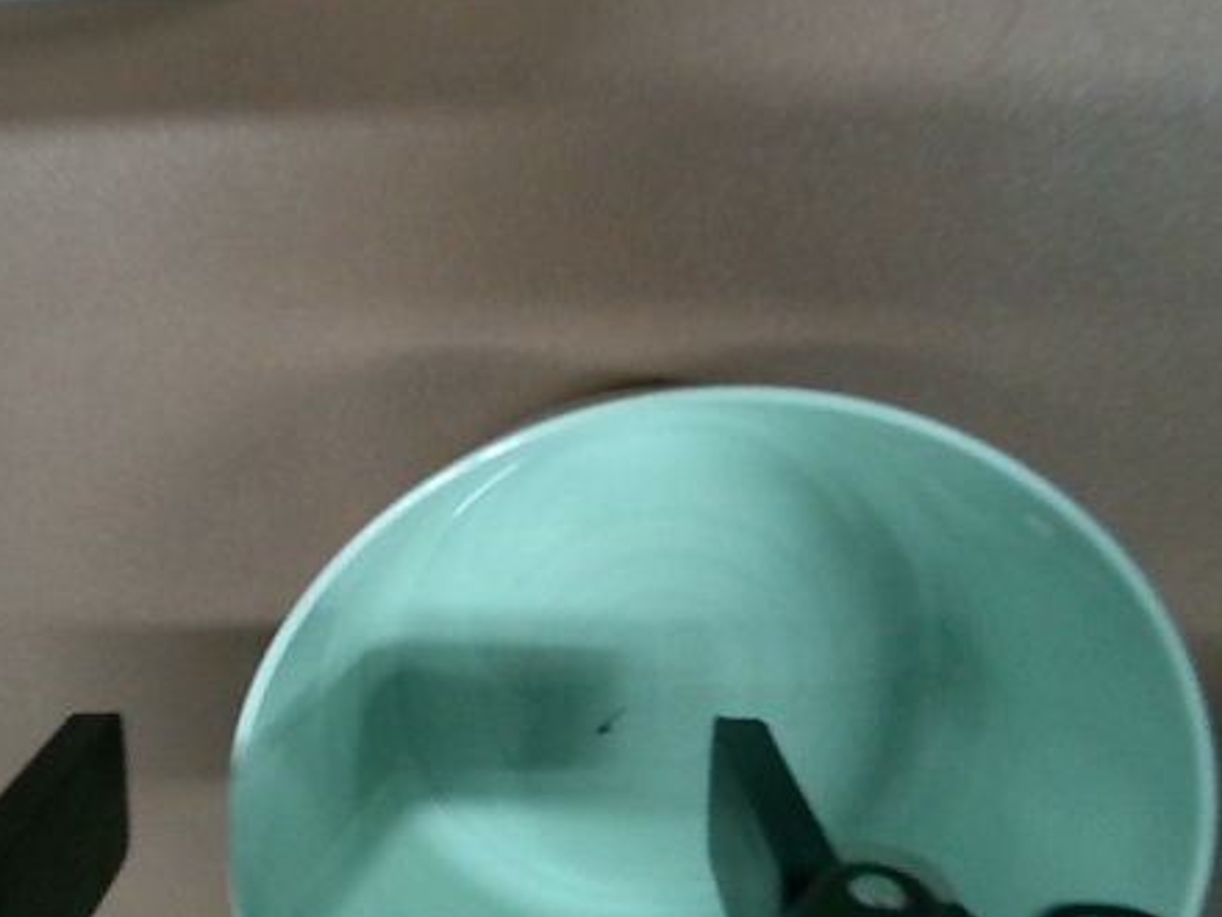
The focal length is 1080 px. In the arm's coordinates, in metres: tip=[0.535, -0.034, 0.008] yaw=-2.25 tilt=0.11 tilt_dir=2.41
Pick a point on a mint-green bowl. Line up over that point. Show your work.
Mint-green bowl: pixel (470, 779)
Going straight down, the gripper lands at: (419, 759)
Gap right in the image ≈ 0.008 m
Gap up in the image ≈ -0.005 m
Image right, in the arm's axes = (cos(yaw), sin(yaw)) = (cos(-2.25), sin(-2.25)) = (-0.628, -0.778)
Image up, in the arm's axes = (-sin(yaw), cos(yaw)) = (0.778, -0.628)
Move = gap right × image right + gap up × image up = 0.008 × (-0.628, -0.778) + (-0.005) × (0.778, -0.628) = (-0.009, -0.003) m
Target = tip + move = (0.535, -0.034) + (-0.009, -0.003) = (0.526, -0.037) m
Length of the move = √((-0.009)² + (-0.003)²) = 0.009 m
Lined up to begin with (within 0.02 m)? 0.009 < 0.02, so yes
